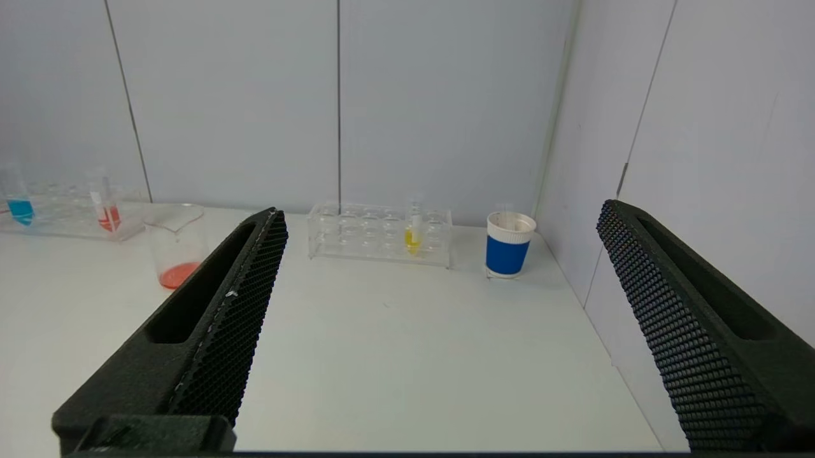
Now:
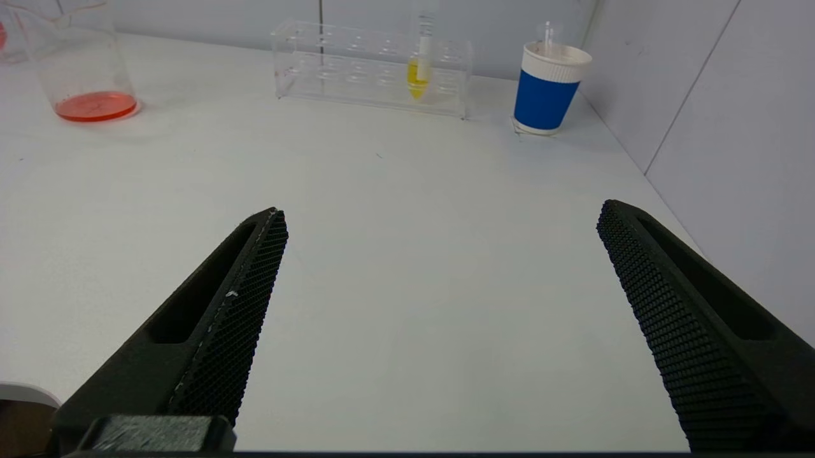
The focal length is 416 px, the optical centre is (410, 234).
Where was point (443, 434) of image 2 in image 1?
out of view
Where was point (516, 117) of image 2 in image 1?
[487, 265]
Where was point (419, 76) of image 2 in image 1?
[413, 240]
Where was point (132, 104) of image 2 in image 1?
hidden
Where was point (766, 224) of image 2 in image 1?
[647, 352]
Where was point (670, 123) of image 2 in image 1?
[593, 272]
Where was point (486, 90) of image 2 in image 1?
[466, 240]
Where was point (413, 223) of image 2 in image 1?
[412, 360]
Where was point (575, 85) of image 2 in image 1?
[527, 244]
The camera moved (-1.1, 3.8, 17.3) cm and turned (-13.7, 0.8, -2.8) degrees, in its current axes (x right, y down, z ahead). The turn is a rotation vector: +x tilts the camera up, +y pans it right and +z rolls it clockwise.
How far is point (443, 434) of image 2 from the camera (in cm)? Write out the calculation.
Same point in image 1: out of view, so can't triangulate
Depth by eye: about 21.2 cm
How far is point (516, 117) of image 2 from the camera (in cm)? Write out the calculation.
Same point in image 1: (487, 265)
Lens distortion: small
Corrected for the turn = (487, 265) rotated by (13.7, -0.8, 2.8) degrees = (483, 169)
Disparity in y = 169 - 117 = 52 px
Pixels from centre = 169 - 234 = -65 px
Depth = (focal length * move down - pixels from centre * move ahead) / disparity = (416 * 3.8 - (-65) * 17.3) / 52 = (1580.8 - (-1124.5)) / 52 = 2705.3 / 52 = 52.0 cm
